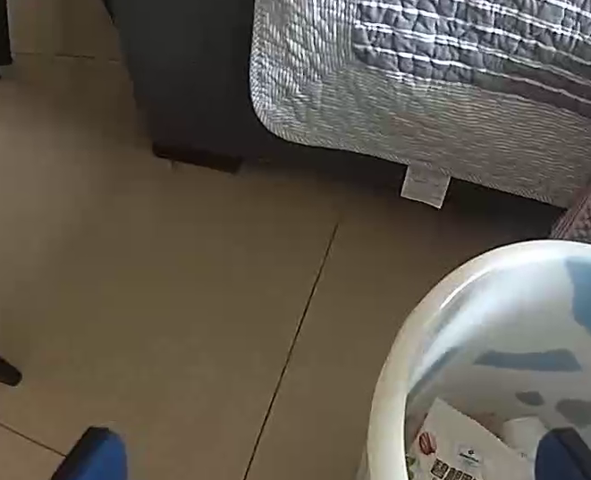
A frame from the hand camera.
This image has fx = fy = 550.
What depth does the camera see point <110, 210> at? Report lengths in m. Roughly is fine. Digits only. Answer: 0.66
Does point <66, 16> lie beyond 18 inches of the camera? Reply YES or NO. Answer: YES
